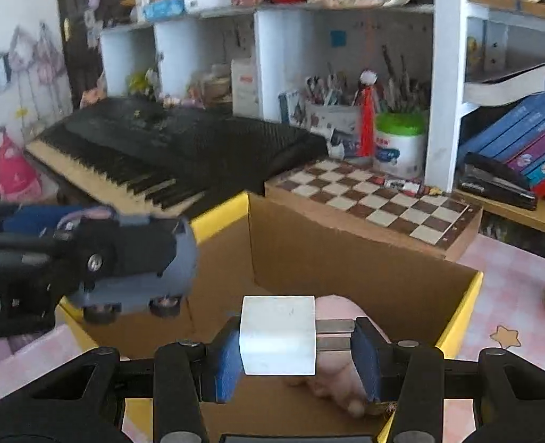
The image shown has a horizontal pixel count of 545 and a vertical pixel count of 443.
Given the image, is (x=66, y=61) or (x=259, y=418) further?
(x=66, y=61)

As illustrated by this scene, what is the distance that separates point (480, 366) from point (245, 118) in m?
0.763

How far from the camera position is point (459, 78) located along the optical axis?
0.454 meters

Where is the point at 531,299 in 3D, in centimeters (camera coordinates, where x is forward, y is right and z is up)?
(38.4, 30.1, -9.0)

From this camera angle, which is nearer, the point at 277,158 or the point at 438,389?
the point at 438,389

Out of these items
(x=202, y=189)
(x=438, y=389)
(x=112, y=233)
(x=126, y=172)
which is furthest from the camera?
(x=126, y=172)

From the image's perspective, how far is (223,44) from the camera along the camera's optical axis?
1.128 metres

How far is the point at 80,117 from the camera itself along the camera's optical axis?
1103mm

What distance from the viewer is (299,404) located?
304 millimetres

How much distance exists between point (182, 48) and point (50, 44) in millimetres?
1562

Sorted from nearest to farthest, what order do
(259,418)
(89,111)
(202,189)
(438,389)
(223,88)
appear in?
(438,389)
(259,418)
(202,189)
(223,88)
(89,111)

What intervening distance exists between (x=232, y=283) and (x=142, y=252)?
0.920 ft

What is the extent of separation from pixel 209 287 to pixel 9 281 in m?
0.314

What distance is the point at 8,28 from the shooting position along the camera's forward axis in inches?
68.69

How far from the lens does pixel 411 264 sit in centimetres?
29.6

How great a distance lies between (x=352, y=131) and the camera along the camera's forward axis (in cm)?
78.3

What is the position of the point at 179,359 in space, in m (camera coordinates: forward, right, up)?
(0.088, -0.022, -0.032)

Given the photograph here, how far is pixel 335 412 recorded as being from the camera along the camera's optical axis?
0.961ft

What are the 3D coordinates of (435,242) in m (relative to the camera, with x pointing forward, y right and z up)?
(0.422, 0.184, -0.023)

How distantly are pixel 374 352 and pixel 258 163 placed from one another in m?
0.556

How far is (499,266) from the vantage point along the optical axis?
1.458 feet

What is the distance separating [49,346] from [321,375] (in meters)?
0.300

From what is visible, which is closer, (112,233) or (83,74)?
(112,233)
